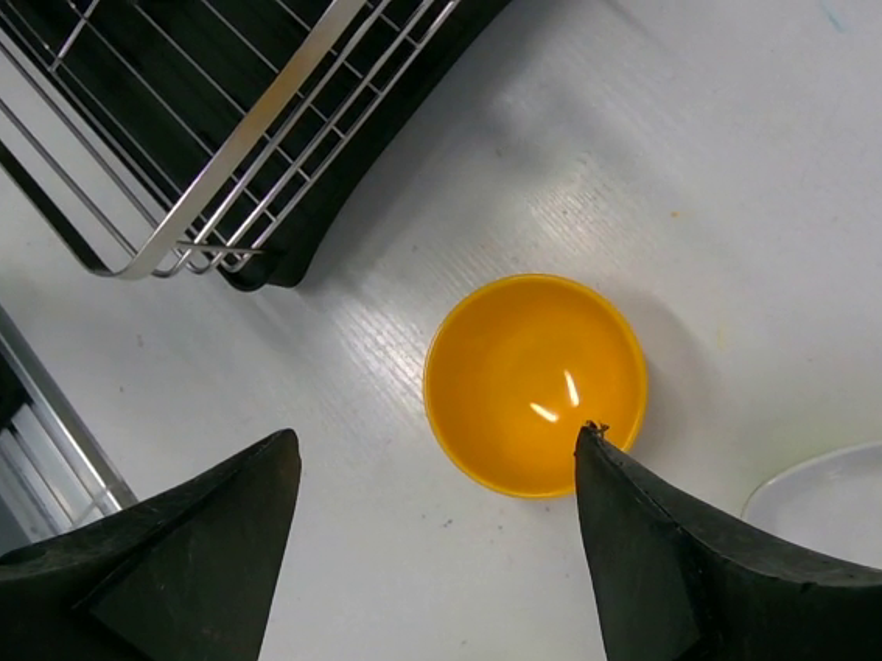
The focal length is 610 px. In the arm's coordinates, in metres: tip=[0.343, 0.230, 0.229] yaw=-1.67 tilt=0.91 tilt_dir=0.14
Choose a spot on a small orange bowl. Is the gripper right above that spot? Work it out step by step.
Small orange bowl: at (534, 383)
Spot straight below the gripper: (557, 403)
Gap right in the image ≈ -0.013 m
Gap up in the image ≈ 0.011 m
Image right, in the arm's axes = (cos(yaw), sin(yaw)) = (cos(-1.67), sin(-1.67)) = (-0.099, -0.995)
Image up, in the arm's axes = (-sin(yaw), cos(yaw)) = (0.995, -0.099)
Move = gap right × image right + gap up × image up = -0.013 × (-0.099, -0.995) + 0.011 × (0.995, -0.099) = (0.012, 0.012) m
New position = tip + move = (0.343, 0.230) + (0.012, 0.012) = (0.355, 0.242) m
Distance to move = √(0.012² + 0.012²) = 0.017 m
Lined up (within 0.02 m)? 0.017 < 0.02, so yes
